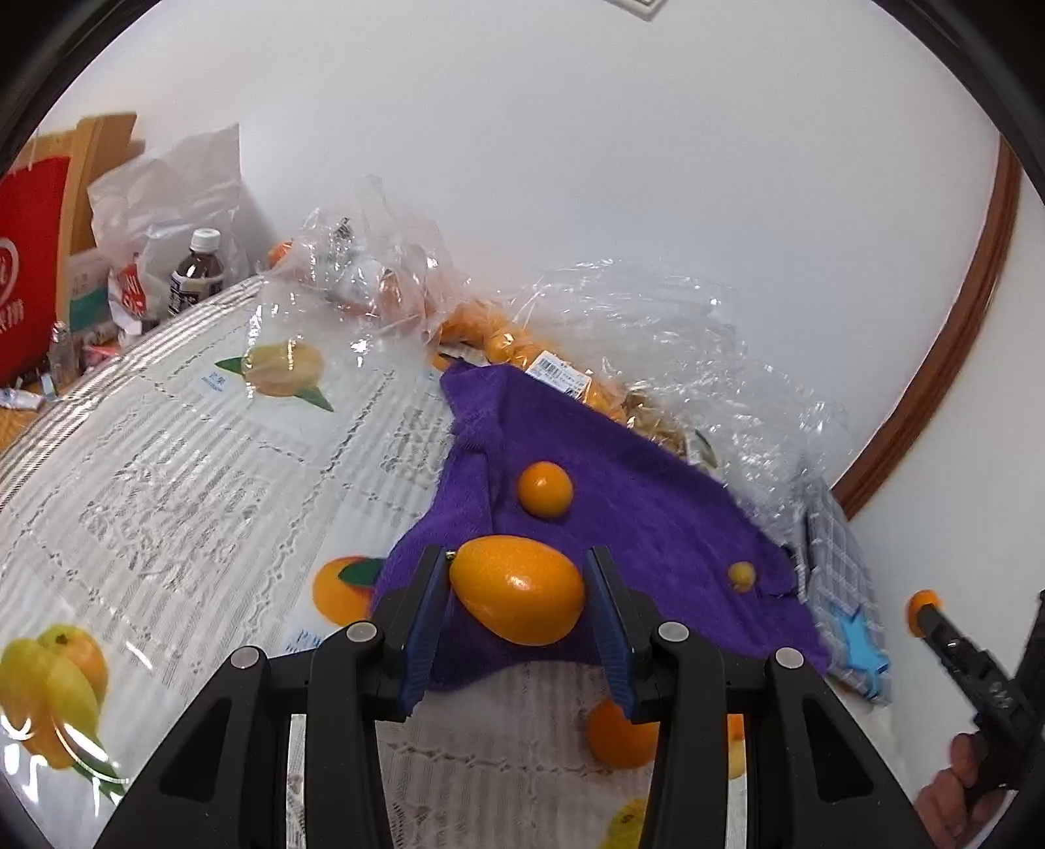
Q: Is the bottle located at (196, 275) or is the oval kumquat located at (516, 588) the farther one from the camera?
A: The bottle.
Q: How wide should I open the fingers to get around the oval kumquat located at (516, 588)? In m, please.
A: Approx. 0.040 m.
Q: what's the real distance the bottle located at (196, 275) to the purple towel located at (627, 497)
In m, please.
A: Approx. 0.447 m.
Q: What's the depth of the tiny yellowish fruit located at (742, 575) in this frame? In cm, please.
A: Approx. 29.1 cm.
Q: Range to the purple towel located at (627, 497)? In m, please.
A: Approx. 0.331 m.
